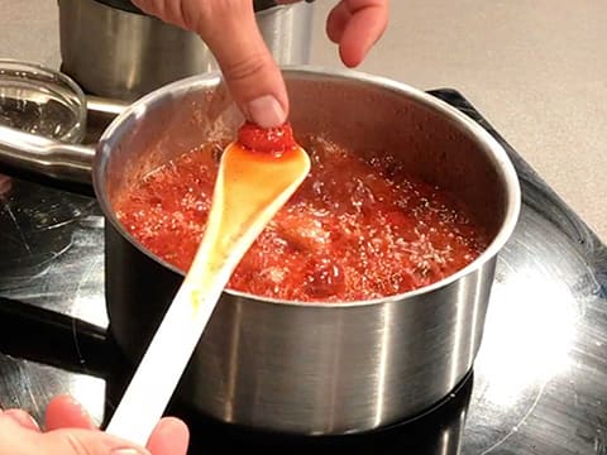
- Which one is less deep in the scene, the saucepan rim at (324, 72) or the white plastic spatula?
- The white plastic spatula
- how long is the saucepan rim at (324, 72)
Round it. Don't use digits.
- Eighteen centimetres
